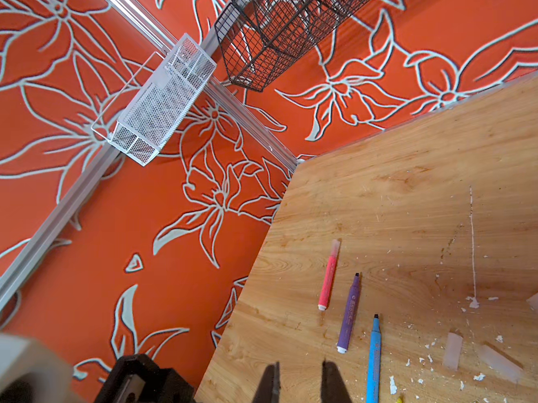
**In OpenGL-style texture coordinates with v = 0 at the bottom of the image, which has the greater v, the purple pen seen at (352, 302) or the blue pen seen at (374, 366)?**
the purple pen

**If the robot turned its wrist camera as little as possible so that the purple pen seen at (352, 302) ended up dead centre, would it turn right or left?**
right

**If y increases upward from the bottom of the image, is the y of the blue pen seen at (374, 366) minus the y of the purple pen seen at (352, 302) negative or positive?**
negative

